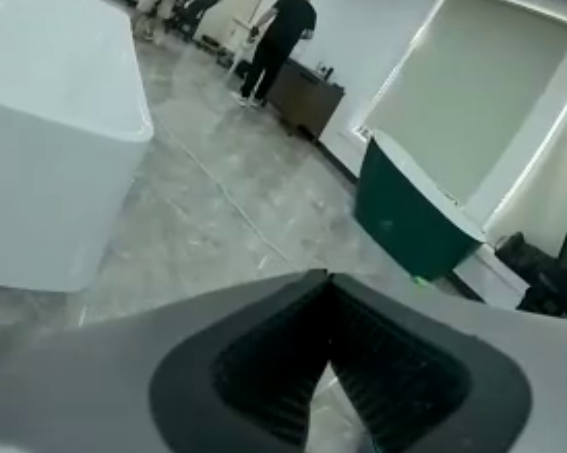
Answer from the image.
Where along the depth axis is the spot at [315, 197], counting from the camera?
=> ~97.1 in
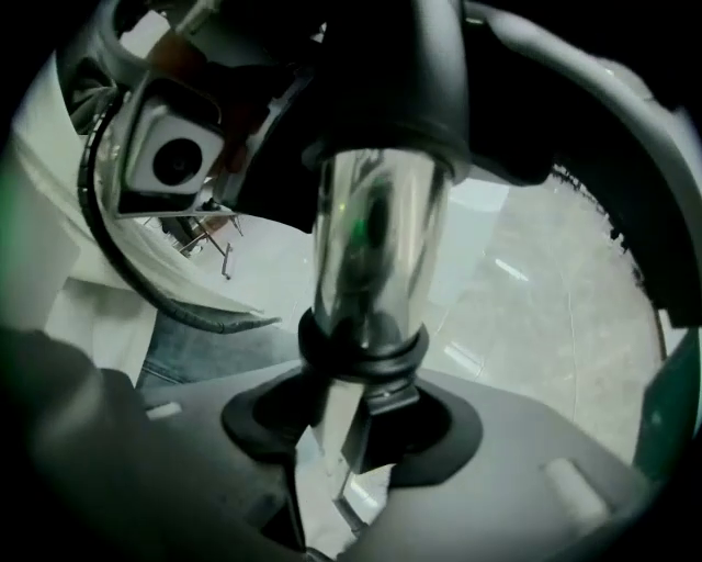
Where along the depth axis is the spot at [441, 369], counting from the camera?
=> ~25.0 in
